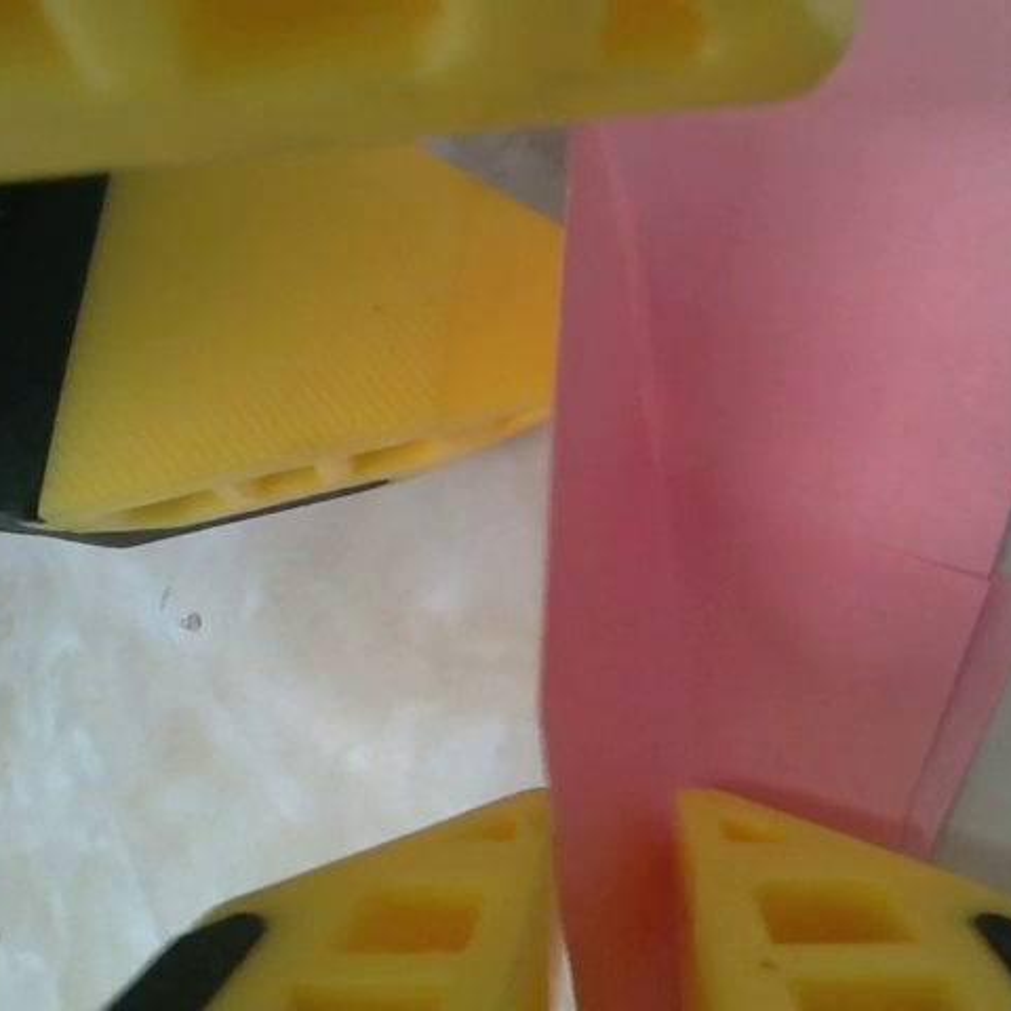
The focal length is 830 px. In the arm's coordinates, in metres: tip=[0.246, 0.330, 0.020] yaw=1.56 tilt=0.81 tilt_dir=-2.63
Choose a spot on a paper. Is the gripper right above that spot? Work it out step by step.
Paper: at (824, 289)
Spot straight below the gripper: (629, 825)
Gap right in the image ≈ 0.026 m
Gap up in the image ≈ 0.061 m
Image right, in the arm's axes = (cos(yaw), sin(yaw)) = (cos(1.56), sin(1.56)) = (0.011, 1.000)
Image up, in the arm's axes = (-sin(yaw), cos(yaw)) = (-1.000, 0.011)
Move = gap right × image right + gap up × image up = 0.026 × (0.011, 1.000) + 0.061 × (-1.000, 0.011) = (-0.061, 0.027) m
New position = tip + move = (0.246, 0.330) + (-0.061, 0.027) = (0.185, 0.357) m
Length of the move = √((-0.061)² + 0.027²) = 0.067 m
Lined up (within 0.02 m)? 0.067 ≥ 0.02, so no
